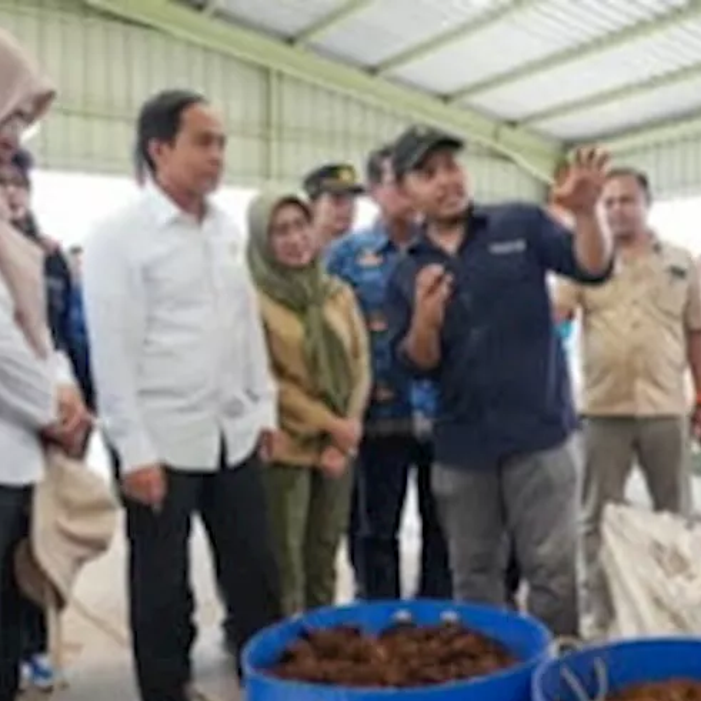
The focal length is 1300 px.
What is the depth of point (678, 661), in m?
2.62
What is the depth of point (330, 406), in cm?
407.8
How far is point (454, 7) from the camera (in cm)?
226.4
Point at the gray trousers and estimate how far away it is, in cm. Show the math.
Location: (613, 484)
Opposite edges: (586, 611), (653, 417)
Apparent size = sqrt((653 - 586)^2 + (611 - 417)^2) = 205 px
Physical size ≈ 75.4 cm
Distance from the camera = focal length * physical size / apparent size = 1300 * 75.4 / 205 = 478.1 cm
